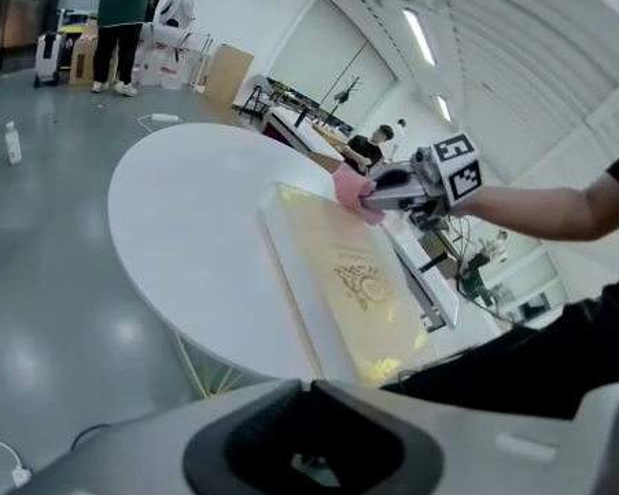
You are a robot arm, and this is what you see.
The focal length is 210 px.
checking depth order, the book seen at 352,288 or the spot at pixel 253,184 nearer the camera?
The closer one is the book seen at 352,288.

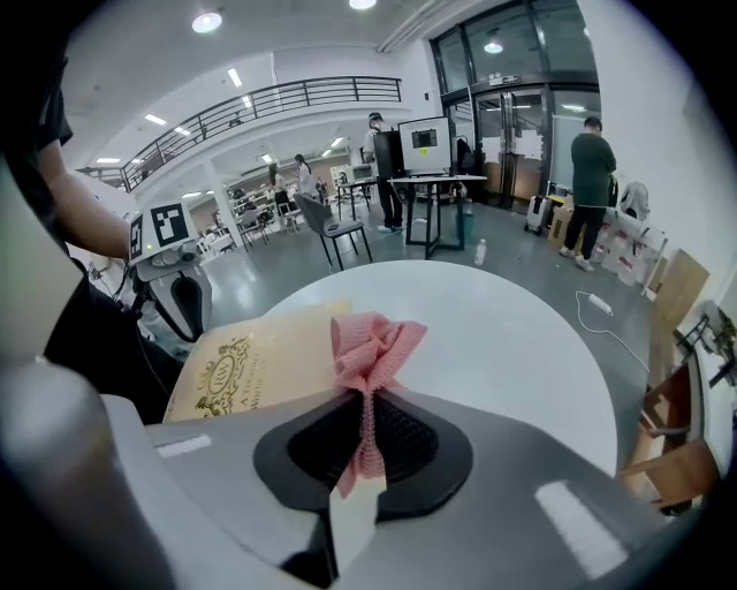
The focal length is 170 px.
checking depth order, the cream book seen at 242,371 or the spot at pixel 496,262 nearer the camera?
The closer one is the cream book seen at 242,371.

